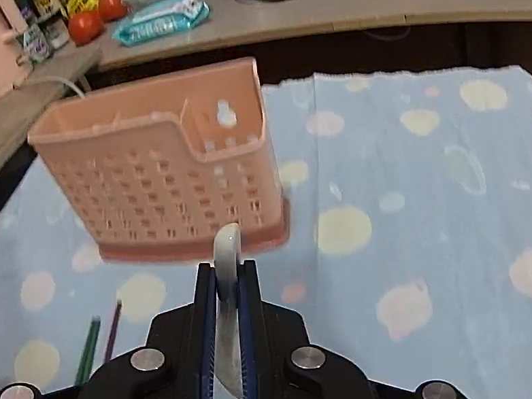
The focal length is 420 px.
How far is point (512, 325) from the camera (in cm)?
23.1
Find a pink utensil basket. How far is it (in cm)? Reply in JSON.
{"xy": [158, 162], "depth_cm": 30.7}
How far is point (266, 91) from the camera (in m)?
0.55
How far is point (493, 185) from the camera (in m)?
0.33
